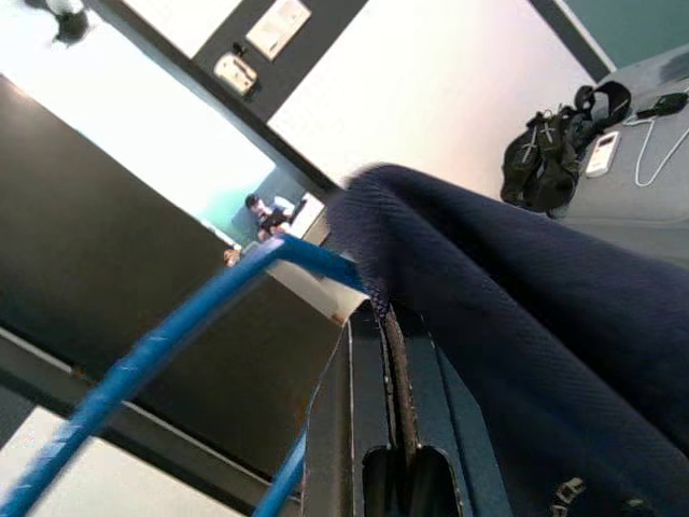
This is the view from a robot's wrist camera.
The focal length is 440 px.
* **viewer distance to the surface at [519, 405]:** 10.2 cm
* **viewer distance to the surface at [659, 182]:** 79.0 cm
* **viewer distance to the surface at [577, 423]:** 9.8 cm
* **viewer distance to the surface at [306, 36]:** 101.3 cm
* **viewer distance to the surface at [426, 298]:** 9.9 cm
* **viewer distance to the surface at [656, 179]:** 79.9 cm
